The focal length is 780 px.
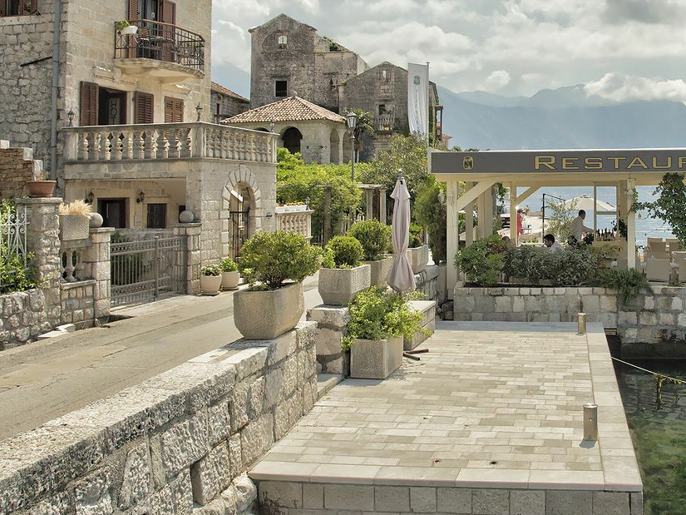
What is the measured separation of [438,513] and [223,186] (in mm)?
12849

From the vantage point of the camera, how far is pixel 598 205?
23861 mm

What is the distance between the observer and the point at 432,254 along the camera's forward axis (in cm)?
2070

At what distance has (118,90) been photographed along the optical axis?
22.4 meters

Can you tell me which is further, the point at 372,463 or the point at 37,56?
the point at 37,56

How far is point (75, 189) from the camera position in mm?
20465

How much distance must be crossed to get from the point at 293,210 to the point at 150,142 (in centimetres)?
463

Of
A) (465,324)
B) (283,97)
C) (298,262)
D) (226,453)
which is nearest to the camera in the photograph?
(226,453)

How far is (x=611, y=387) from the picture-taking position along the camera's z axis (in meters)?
10.4

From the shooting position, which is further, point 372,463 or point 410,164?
point 410,164

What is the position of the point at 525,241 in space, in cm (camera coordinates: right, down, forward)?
(575, -48, 2383)

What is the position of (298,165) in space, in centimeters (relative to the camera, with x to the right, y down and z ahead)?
(-152, -369, 3179)

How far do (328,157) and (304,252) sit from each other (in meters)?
32.9

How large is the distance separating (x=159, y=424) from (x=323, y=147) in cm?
3580

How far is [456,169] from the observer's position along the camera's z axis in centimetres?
1766

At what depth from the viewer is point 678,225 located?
16369 millimetres

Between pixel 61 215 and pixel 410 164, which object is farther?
pixel 410 164

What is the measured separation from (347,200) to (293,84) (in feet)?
85.0

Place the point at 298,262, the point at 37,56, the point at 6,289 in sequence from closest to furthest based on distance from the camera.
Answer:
the point at 298,262
the point at 6,289
the point at 37,56

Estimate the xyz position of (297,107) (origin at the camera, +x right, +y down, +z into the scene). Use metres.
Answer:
(-2.09, -7.80, 41.44)

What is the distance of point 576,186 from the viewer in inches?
720

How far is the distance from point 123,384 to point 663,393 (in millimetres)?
9839

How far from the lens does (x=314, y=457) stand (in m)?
8.34
